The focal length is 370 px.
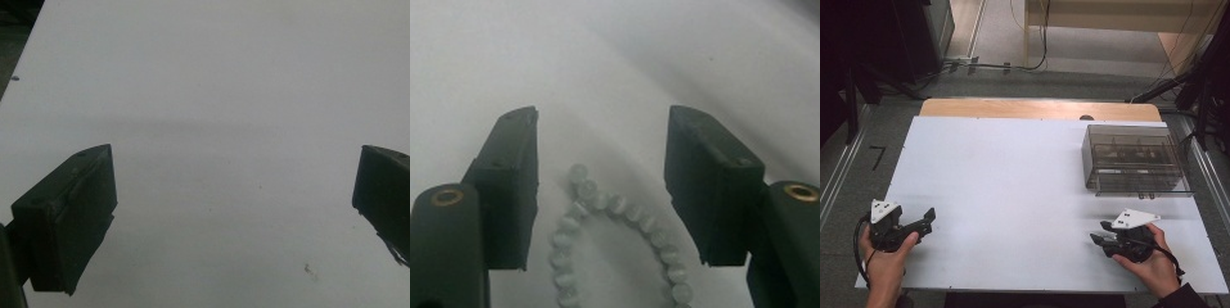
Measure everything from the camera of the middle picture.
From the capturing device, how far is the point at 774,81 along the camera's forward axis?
146 millimetres

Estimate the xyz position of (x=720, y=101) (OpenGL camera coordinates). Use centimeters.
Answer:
(3.9, 2.0, -14.0)

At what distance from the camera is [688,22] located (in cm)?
15.2

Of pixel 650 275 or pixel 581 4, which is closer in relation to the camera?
pixel 650 275

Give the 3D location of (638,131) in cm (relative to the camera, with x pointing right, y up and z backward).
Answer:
(0.8, 0.8, -13.2)

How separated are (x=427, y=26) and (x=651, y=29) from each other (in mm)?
91

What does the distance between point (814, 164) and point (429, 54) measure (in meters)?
0.148

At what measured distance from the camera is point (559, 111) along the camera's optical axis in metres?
0.131

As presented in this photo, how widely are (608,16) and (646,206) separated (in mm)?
80

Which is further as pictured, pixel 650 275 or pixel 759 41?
pixel 759 41

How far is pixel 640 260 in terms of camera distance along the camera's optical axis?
11.5 centimetres

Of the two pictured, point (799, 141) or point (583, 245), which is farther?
point (799, 141)

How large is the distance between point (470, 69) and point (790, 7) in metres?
0.136

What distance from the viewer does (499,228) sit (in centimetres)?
7.4

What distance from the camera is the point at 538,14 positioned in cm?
14.6

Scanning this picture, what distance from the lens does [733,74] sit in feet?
0.477

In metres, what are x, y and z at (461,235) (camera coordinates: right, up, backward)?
(-0.026, -0.014, -0.059)

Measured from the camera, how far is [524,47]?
139 millimetres

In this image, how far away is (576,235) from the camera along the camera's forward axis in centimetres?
11.5

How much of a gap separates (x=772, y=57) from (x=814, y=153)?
0.041 metres

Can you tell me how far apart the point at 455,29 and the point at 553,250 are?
0.095 meters
